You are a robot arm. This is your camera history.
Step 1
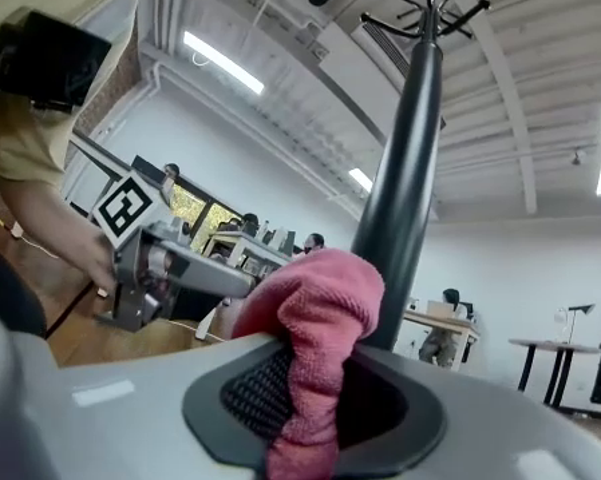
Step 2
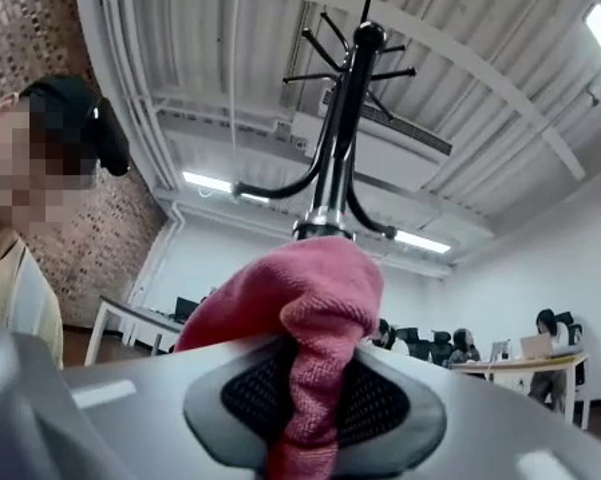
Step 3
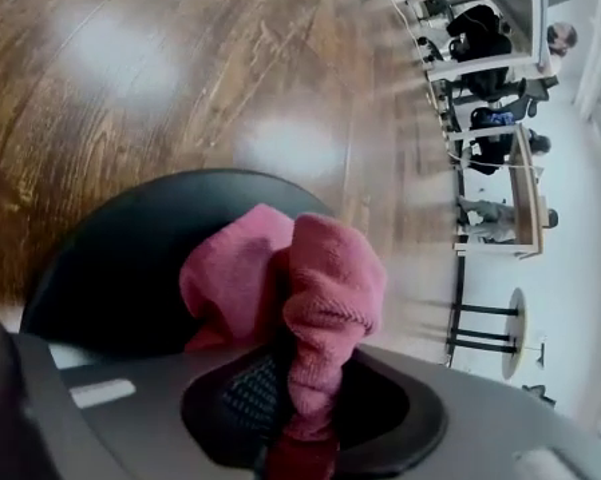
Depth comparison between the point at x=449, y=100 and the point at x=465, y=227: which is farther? Looks like the point at x=465, y=227.
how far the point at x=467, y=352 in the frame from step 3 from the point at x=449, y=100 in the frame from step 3 It's about 3.17 metres.
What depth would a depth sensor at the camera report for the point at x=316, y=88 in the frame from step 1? Looks like 2.03 metres.
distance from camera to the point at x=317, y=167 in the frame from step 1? The depth is 3.74 metres.
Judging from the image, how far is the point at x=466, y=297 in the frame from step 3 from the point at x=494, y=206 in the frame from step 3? 1.39 metres
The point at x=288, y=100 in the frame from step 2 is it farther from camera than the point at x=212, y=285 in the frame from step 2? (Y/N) N
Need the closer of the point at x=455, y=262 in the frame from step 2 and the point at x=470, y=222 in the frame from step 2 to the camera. The point at x=470, y=222 in the frame from step 2 is the nearer one.
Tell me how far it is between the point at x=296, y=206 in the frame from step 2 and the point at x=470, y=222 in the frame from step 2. ~2.87 metres
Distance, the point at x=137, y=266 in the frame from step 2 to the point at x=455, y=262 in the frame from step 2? Somewhere around 5.73 metres.
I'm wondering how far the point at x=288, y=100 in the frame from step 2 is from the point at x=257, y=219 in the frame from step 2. Best guess: 1.85 metres.
